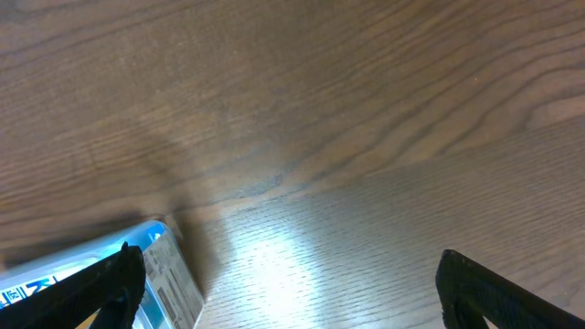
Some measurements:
For this image, determine the depth of point (361, 279).
0.293 meters, roughly.
Measure the straight-line distance from point (257, 19) to point (318, 270).
I'd say 0.239 meters.
Report the depth value at point (186, 64).
It's roughly 0.265 meters from the lens.
Camera-to-point (257, 19) range?
About 0.253 meters from the camera.
How far apart, point to point, are point (532, 53) and point (186, 64)?
About 0.294 meters apart.
How far into the scene is point (260, 35), counting from the camera?
Estimated at 0.256 meters.
Depth reading at point (199, 190)?
Close to 0.287 meters.
Depth reading at point (532, 53)?
It's 0.243 meters away.
